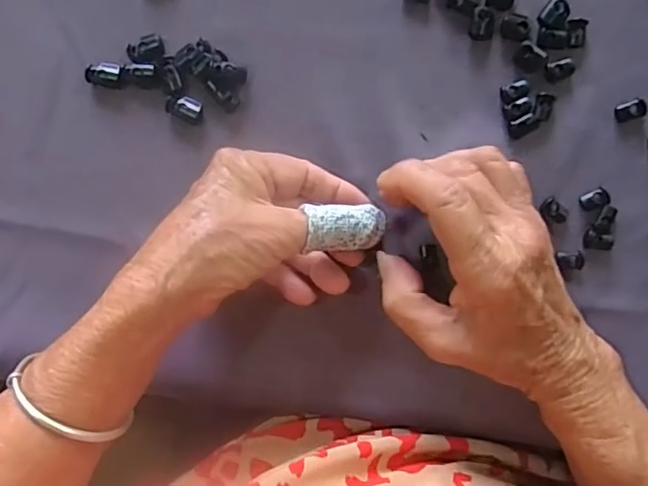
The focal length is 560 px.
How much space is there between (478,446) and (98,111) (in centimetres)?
29.1

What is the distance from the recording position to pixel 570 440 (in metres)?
0.274

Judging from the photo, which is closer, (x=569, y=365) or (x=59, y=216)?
(x=569, y=365)

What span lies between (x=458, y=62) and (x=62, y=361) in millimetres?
248

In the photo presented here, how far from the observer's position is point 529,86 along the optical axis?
30.3 cm

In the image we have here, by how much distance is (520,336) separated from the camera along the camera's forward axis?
256mm

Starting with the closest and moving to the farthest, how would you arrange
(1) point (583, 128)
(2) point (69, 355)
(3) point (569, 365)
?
1. (2) point (69, 355)
2. (3) point (569, 365)
3. (1) point (583, 128)

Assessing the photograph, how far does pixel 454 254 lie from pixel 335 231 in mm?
62

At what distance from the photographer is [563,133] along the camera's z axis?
0.999 ft

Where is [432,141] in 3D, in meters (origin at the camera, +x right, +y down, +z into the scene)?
(0.060, -0.056, 0.311)

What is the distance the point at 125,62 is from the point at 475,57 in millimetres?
197

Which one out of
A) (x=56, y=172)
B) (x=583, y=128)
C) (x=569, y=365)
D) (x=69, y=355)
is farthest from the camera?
(x=56, y=172)

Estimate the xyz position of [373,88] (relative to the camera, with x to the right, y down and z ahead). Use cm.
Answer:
(2.8, -8.8, 31.9)

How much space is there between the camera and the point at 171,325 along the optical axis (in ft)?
0.837

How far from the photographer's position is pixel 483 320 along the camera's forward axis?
0.253 metres

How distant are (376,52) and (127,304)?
7.54 inches

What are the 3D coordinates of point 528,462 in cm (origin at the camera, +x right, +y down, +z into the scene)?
(11.5, 12.3, 31.8)

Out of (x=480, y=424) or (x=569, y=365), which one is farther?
(x=480, y=424)

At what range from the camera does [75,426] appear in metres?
0.238

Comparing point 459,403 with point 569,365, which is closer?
point 569,365

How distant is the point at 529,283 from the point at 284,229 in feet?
0.370

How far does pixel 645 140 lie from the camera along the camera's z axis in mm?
300

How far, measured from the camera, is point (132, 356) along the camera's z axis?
247 millimetres
